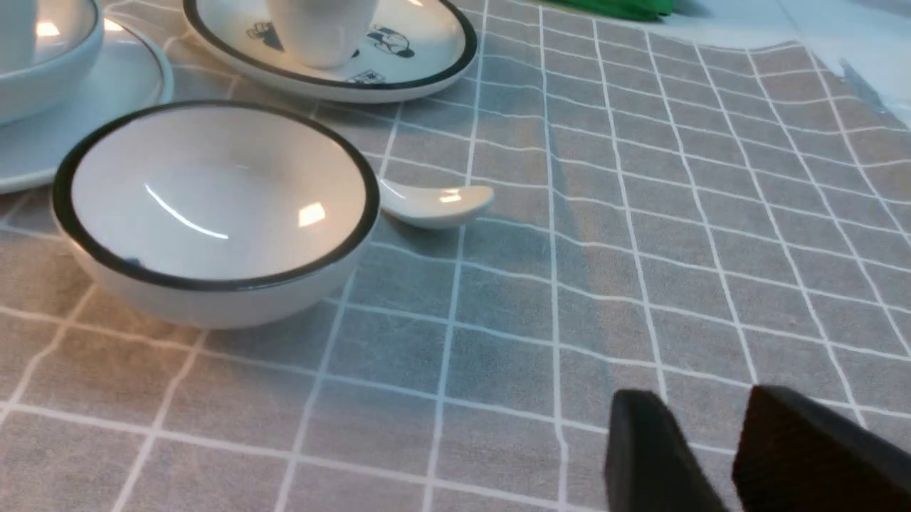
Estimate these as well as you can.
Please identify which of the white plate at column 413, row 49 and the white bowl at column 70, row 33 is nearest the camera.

The white bowl.

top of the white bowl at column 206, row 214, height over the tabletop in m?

0.053 meters.

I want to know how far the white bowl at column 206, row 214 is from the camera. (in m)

0.276 meters.

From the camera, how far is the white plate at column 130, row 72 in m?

0.353 meters.

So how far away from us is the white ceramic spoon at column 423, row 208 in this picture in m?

0.327 meters.

